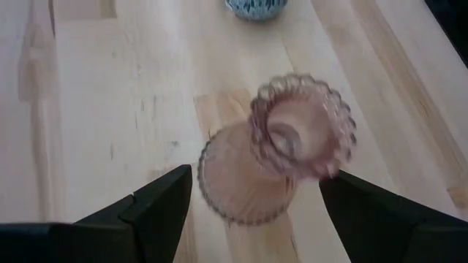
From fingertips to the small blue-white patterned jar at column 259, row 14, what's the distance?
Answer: 147 mm
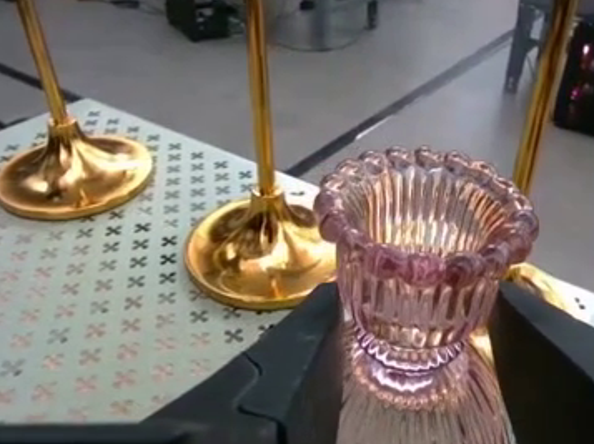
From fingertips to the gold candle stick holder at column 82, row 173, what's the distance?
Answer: 192 mm
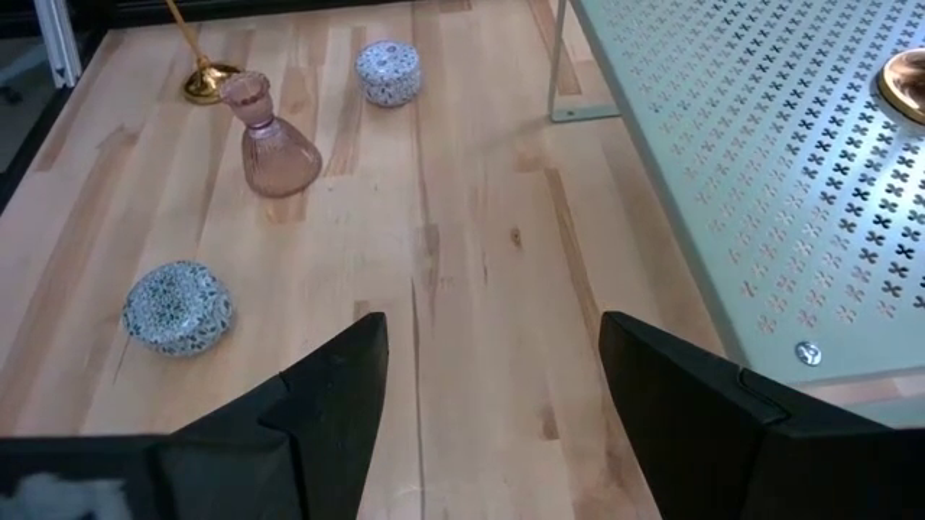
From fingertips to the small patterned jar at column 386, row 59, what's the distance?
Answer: 401 mm
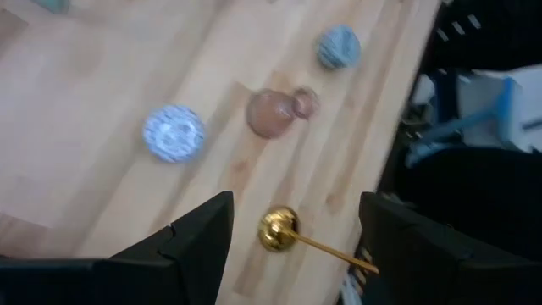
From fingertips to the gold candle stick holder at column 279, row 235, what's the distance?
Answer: 294 mm
